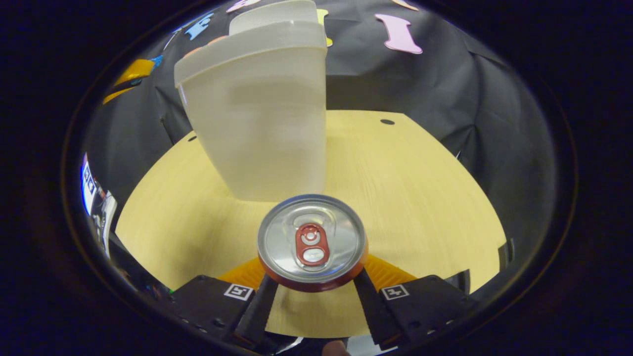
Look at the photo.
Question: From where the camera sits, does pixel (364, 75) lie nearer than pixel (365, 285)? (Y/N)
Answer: N

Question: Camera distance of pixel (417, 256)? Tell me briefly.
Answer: Its depth is about 17 centimeters.

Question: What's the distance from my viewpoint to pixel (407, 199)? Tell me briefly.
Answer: Around 25 centimeters.

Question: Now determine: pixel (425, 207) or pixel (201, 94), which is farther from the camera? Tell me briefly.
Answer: Pixel (425, 207), by depth.

